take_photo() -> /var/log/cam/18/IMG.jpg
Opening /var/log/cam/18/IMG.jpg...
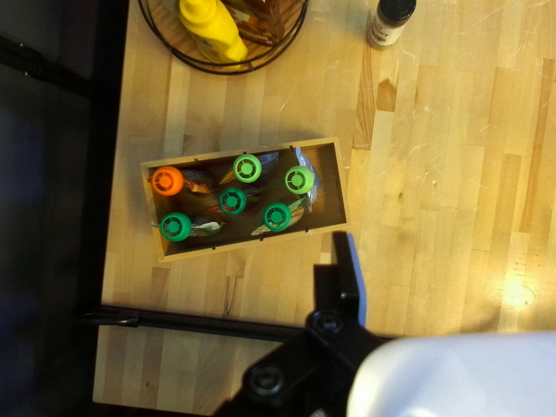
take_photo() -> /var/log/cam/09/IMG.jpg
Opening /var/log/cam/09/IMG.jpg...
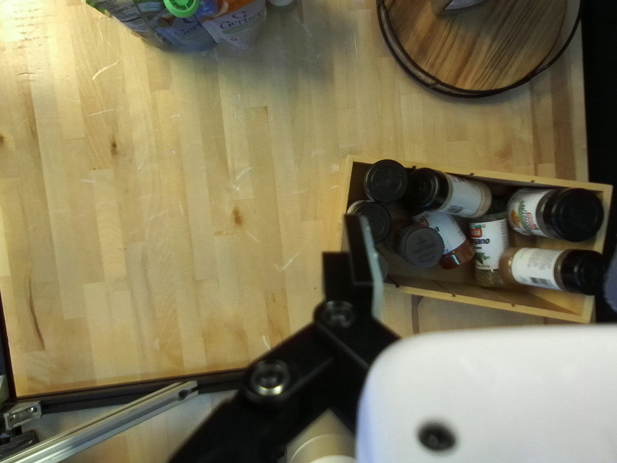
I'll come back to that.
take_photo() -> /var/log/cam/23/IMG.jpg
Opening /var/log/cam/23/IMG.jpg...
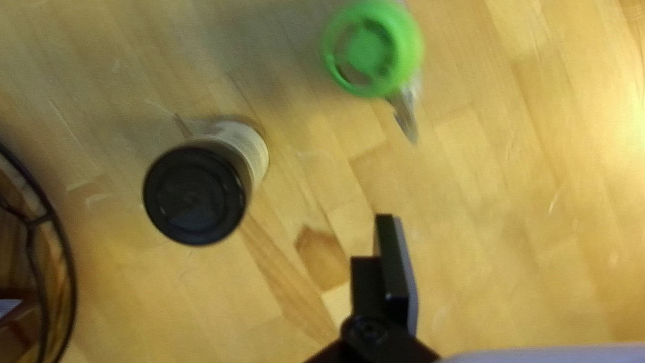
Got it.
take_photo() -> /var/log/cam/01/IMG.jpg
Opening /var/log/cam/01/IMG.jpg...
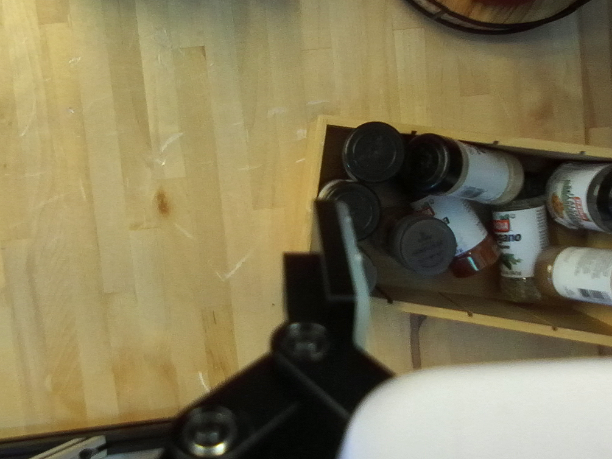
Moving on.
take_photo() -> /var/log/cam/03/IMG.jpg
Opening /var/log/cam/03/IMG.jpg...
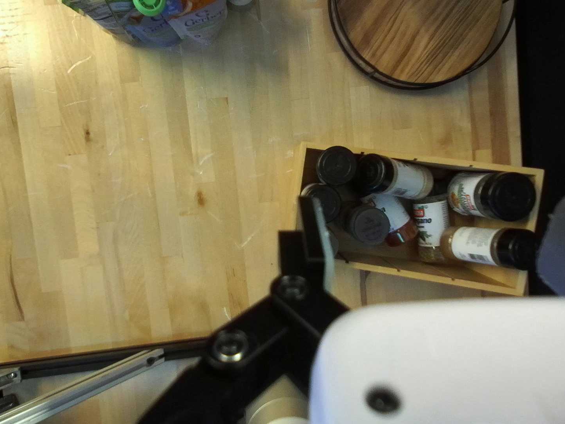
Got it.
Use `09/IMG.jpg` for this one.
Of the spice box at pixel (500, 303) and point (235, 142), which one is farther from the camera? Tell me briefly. Point (235, 142).
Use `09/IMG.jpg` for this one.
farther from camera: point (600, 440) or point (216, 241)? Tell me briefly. Point (216, 241) is deeper.
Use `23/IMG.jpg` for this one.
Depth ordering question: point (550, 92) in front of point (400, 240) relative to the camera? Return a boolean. false
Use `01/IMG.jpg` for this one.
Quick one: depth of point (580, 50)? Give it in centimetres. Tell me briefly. Roughly 59.5 cm.
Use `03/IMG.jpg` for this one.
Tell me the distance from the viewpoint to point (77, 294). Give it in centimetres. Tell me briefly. Point (77, 294) sits about 56.6 cm away.
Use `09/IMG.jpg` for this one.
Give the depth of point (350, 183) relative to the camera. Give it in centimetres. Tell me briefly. The depth is 51.1 cm.
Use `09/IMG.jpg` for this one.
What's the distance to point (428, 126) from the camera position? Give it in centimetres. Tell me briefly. I'd say 57.4 cm.
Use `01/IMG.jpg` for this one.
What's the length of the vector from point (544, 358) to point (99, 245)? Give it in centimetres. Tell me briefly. About 42.5 cm apart.
